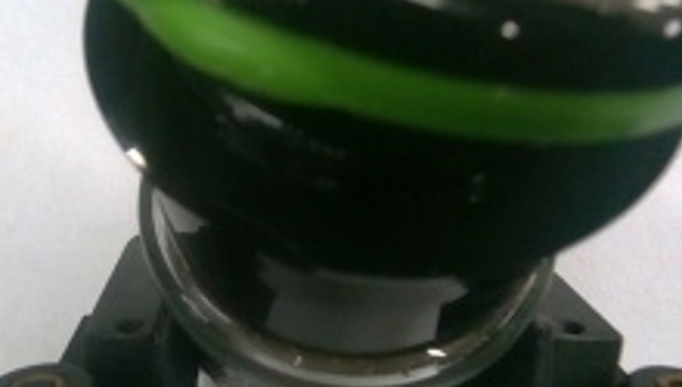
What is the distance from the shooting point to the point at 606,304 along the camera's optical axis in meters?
0.152

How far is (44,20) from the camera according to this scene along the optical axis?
0.179 meters

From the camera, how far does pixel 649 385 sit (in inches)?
2.77

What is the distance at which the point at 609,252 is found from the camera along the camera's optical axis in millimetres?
158

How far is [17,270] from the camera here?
0.464 ft

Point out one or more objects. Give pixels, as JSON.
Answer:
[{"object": "glass bottle", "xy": [333, 379]}]

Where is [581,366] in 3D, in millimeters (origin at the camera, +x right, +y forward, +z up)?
(25, 74, -19)

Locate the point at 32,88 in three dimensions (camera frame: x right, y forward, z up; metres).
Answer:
(-0.079, 0.167, 0.027)

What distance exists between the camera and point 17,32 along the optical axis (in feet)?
0.577

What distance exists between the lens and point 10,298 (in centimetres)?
13.8

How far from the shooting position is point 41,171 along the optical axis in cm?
15.5
